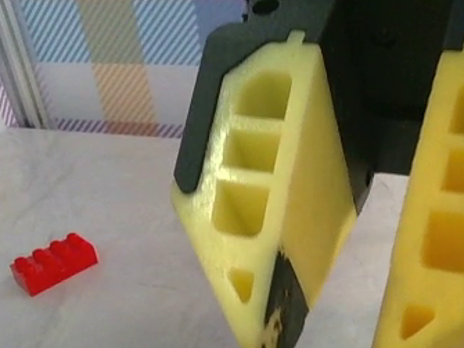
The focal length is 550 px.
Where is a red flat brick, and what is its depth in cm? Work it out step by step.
Location: (54, 264)
Endpoints: (47, 248), (63, 280)
Apparent size = √((63 − 47)² + (280 − 248)²) = 36 px
Real size ≈ 3.3 cm
Distance = focal length × real size / apparent size = 550 × 3.3 / 36 = 50.4 cm
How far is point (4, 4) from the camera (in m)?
0.747
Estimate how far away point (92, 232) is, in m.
0.538
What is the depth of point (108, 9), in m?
0.734
